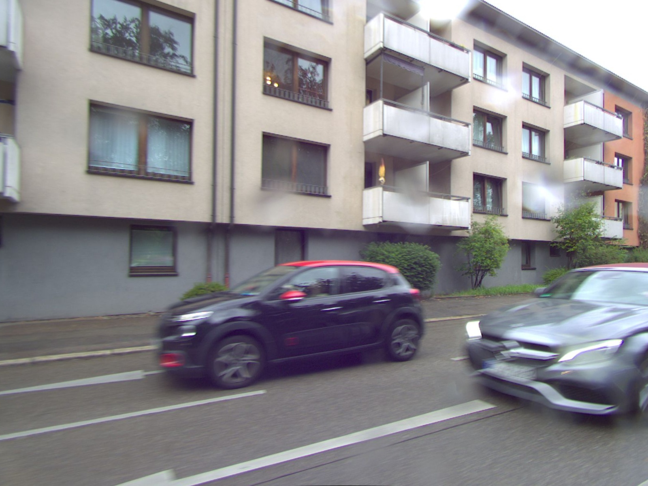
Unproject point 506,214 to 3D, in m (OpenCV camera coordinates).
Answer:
(8.40, -1.24, 17.85)

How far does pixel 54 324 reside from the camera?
8.94 m

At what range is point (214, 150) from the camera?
11.1 metres

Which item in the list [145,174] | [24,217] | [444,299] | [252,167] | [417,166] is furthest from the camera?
[417,166]

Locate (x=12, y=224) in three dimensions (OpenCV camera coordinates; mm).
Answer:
(-6901, -378, 9293)

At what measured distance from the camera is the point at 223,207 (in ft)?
37.0

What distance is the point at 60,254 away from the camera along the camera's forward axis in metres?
9.72

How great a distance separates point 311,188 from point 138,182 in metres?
5.01

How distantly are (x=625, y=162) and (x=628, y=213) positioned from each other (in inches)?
125

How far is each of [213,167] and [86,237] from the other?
11.4 feet

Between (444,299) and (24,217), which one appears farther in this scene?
(444,299)

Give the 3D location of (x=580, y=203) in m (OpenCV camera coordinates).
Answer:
(12.46, -1.83, 18.70)

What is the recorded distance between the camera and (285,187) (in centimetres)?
1245

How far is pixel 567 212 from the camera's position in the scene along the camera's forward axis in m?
18.7

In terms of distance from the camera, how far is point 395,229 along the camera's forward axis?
567 inches

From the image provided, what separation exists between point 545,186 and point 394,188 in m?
9.47

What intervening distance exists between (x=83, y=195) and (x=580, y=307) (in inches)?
400

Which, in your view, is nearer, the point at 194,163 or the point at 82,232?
the point at 82,232

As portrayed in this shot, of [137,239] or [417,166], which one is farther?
[417,166]

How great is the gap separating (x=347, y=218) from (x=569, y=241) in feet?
50.5

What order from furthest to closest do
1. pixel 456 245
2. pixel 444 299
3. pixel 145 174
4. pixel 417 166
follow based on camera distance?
pixel 456 245 > pixel 417 166 > pixel 444 299 > pixel 145 174

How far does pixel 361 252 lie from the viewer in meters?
13.9

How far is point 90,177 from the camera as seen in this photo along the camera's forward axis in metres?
9.67
